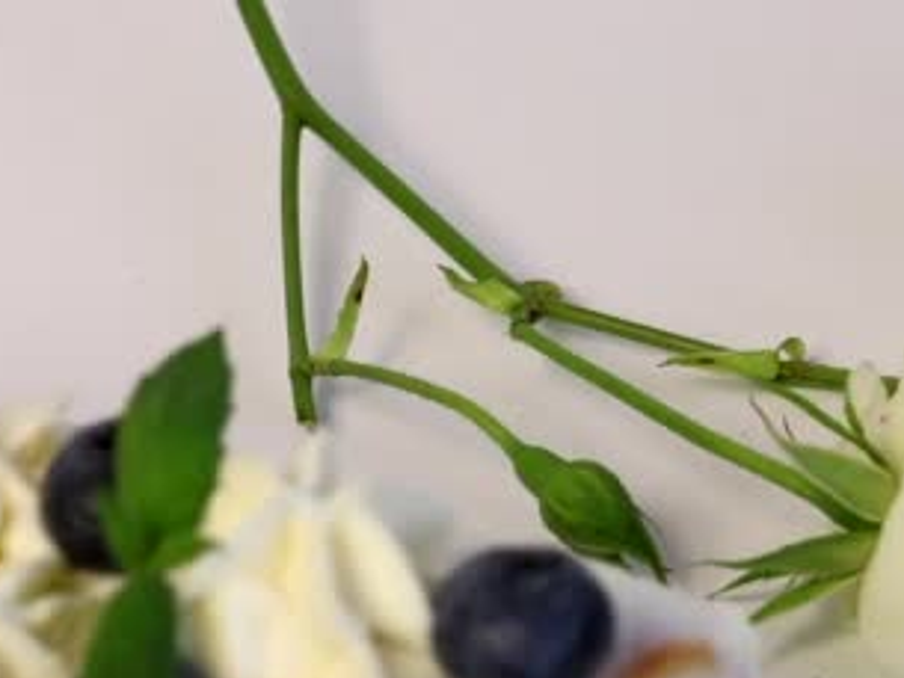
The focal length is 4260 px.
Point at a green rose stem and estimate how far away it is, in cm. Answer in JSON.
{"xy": [686, 424], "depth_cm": 43.1}
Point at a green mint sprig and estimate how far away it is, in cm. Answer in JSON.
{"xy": [155, 540], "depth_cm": 34.7}
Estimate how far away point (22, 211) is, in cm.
50.1
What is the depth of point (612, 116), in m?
0.52
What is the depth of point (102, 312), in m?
0.49
